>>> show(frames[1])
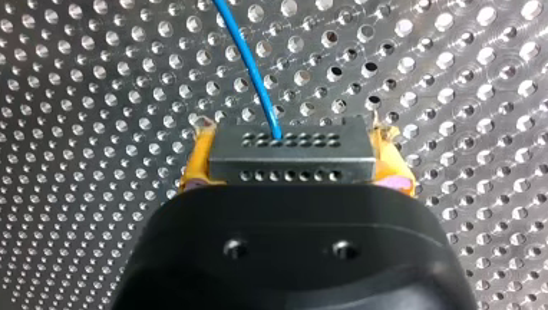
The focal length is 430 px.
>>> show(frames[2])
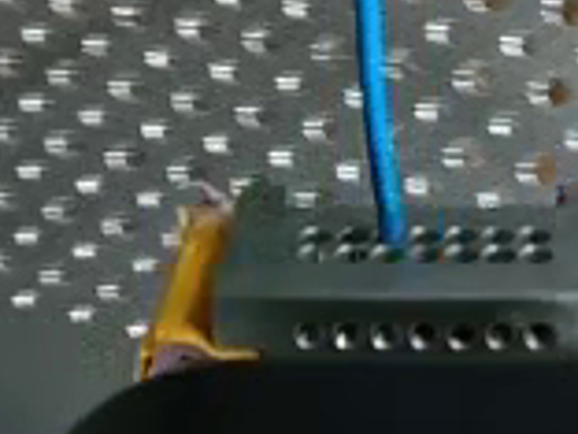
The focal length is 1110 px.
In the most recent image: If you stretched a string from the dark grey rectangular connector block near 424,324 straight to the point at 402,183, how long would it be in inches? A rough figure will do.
8 inches
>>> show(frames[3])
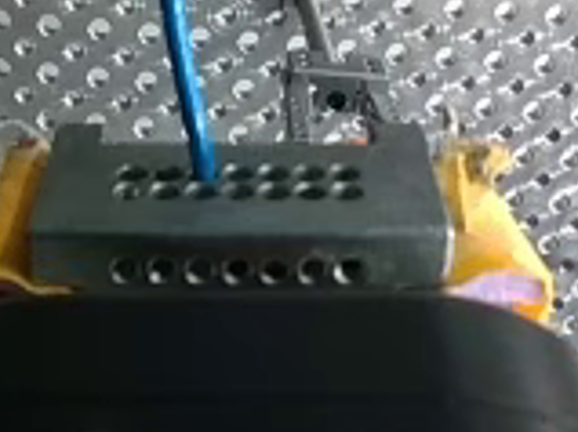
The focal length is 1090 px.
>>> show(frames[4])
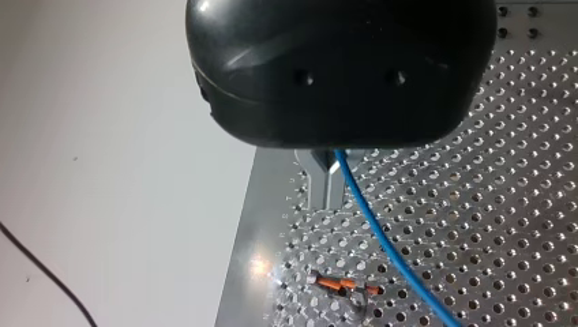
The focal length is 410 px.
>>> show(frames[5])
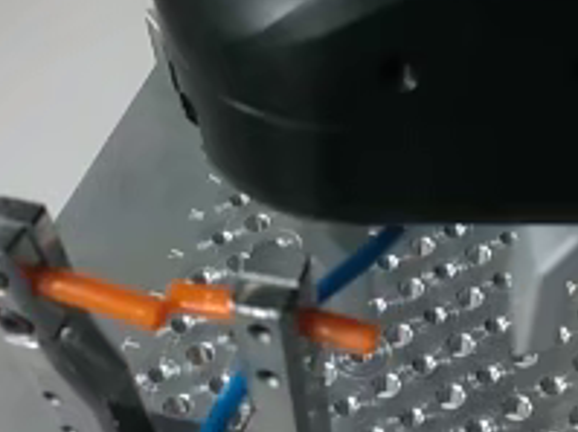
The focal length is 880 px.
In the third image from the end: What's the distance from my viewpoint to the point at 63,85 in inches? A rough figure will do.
17 inches
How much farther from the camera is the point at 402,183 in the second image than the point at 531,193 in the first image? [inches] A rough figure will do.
2 inches
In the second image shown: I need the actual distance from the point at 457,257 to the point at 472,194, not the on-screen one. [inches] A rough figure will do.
7 inches
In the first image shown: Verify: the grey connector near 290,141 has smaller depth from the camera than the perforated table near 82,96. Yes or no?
Yes
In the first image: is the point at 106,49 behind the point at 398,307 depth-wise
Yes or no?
Yes
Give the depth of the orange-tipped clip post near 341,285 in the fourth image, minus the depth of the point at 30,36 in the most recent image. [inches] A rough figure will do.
-9 inches
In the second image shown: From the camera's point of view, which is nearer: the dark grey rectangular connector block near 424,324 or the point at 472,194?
The dark grey rectangular connector block near 424,324
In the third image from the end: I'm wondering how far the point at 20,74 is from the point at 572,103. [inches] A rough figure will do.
9 inches
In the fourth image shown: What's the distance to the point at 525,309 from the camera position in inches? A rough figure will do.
14 inches
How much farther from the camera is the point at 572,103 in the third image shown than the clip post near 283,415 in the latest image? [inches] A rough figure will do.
15 inches
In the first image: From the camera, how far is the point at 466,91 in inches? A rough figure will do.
9 inches
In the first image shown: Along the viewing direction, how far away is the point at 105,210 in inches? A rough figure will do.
14 inches
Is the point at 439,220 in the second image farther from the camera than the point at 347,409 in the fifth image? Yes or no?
No
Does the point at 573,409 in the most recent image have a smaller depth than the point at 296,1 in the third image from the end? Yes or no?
Yes
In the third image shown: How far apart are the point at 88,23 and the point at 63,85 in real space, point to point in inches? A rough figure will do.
1 inch
